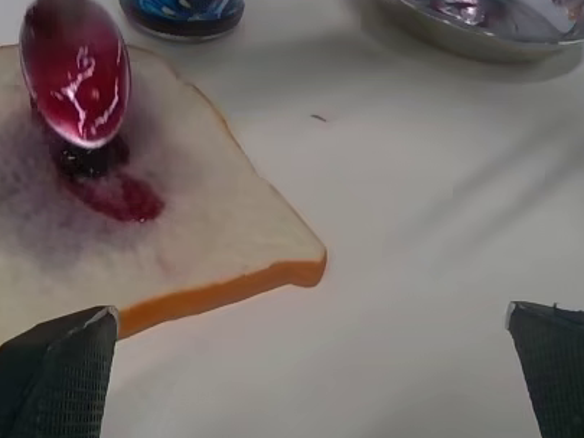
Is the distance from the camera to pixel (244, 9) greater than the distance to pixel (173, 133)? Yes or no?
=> Yes
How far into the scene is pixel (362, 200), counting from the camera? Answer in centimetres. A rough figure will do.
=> 21
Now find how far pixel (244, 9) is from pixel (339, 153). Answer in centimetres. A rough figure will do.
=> 12
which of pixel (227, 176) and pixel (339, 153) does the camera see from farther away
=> pixel (339, 153)
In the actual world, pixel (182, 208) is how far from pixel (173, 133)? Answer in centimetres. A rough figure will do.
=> 4
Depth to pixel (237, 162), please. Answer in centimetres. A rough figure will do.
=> 20
